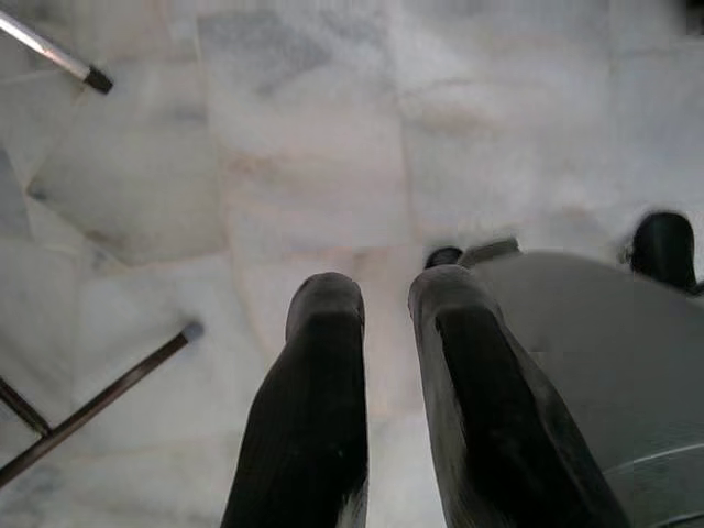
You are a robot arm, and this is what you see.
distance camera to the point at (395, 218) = 24.3 in
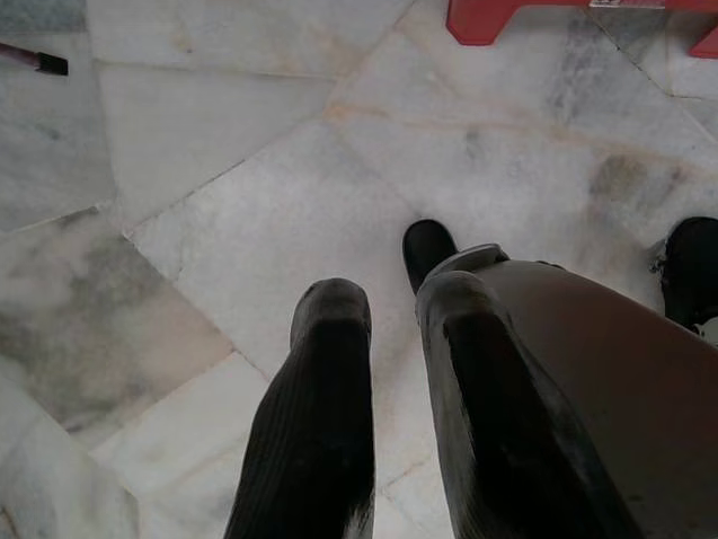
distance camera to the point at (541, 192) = 23.3 in
